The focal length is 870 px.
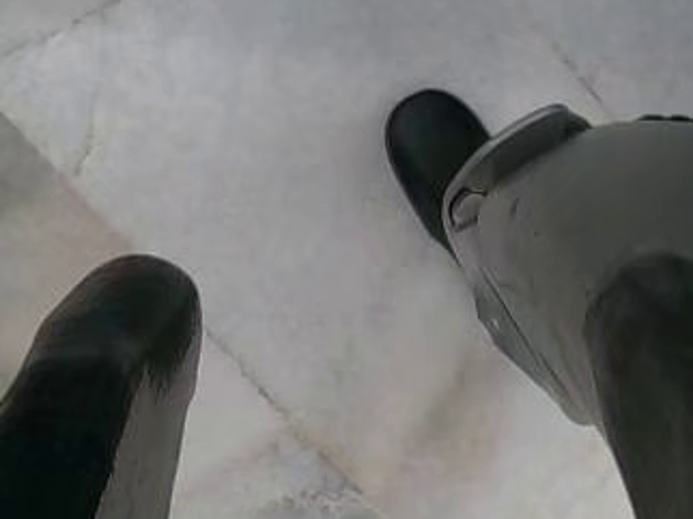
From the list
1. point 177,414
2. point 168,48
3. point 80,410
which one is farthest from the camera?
point 168,48

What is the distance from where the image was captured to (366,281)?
1.982 feet

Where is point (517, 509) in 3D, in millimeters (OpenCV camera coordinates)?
(125, 183, 628)

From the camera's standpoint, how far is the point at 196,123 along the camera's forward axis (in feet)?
1.922

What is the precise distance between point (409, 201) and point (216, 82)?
0.155m

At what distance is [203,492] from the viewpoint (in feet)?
2.055

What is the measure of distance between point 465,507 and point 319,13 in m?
0.366

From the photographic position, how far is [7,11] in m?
0.571

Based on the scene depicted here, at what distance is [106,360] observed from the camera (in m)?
0.072

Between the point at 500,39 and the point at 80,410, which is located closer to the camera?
the point at 80,410

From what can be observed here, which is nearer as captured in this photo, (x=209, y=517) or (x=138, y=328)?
(x=138, y=328)

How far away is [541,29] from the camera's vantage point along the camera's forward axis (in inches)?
22.84

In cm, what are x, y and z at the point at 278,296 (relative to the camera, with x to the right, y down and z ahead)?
(-4.9, 2.6, 60.6)

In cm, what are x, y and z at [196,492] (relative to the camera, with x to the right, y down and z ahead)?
(-11.1, 17.1, 62.6)

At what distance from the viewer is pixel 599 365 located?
103 millimetres

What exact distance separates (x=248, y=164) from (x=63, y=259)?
148 millimetres

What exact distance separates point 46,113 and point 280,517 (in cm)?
33.5

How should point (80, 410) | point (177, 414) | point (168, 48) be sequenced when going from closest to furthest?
point (80, 410) < point (177, 414) < point (168, 48)

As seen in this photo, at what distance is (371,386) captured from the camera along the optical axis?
61.4 centimetres

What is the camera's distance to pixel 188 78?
1.906 ft

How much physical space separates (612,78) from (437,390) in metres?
0.247

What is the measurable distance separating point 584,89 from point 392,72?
0.430 ft

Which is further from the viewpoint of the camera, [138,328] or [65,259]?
[65,259]
